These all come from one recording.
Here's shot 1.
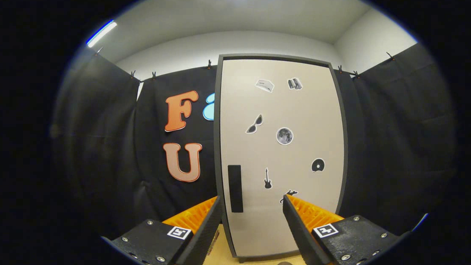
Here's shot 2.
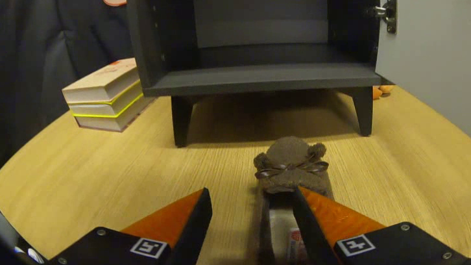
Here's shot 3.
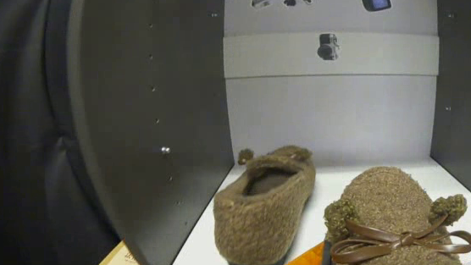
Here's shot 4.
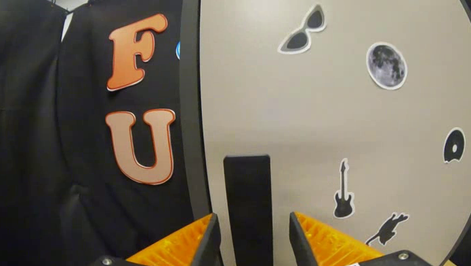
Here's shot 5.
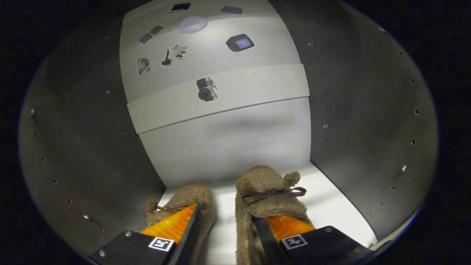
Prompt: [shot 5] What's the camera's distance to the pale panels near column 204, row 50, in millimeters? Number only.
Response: 211

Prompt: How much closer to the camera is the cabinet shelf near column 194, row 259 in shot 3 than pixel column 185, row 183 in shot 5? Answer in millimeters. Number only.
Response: 41

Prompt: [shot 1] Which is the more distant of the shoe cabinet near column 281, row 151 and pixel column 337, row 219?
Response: shoe cabinet near column 281, row 151

